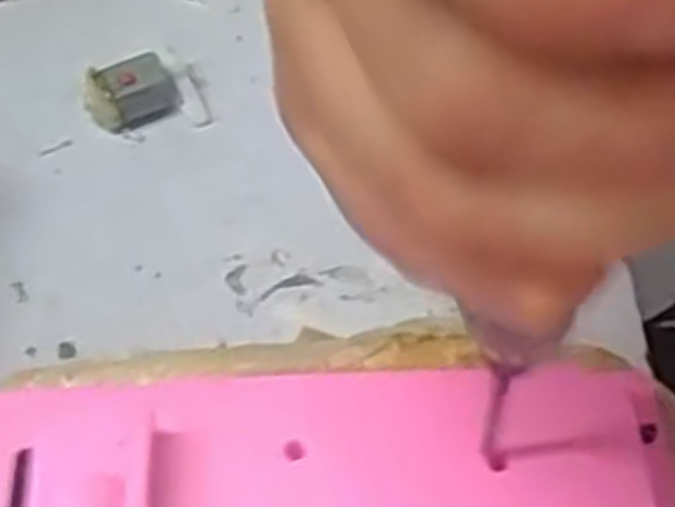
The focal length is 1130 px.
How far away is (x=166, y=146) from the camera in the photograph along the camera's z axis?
370mm

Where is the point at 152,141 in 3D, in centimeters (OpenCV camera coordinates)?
(-6.1, -3.7, 37.1)

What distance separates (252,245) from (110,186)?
52 mm

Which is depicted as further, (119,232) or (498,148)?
(119,232)

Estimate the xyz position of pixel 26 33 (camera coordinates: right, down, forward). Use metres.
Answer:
(-0.112, -0.079, 0.397)

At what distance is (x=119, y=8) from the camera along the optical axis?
15.84 inches

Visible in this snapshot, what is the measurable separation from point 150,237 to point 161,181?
2.2cm

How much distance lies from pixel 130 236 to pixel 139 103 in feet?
0.153

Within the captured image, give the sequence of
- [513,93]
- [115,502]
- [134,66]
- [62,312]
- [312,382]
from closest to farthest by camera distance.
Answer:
[513,93]
[115,502]
[312,382]
[62,312]
[134,66]

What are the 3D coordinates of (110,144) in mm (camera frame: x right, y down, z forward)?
(-75, -36, 370)

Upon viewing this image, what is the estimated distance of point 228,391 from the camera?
265 millimetres

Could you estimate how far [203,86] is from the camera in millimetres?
381

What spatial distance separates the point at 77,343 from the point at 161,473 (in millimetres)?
94

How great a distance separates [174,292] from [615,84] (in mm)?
224

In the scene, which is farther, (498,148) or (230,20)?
(230,20)

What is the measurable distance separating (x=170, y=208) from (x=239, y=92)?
0.170ft

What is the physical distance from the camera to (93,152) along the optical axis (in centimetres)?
36.9

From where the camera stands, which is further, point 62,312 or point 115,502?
point 62,312

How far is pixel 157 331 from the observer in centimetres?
33.5

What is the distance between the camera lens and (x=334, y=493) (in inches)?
9.86

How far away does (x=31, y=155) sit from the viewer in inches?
14.50

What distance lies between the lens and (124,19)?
39.9 centimetres

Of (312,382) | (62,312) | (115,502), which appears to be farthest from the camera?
(62,312)
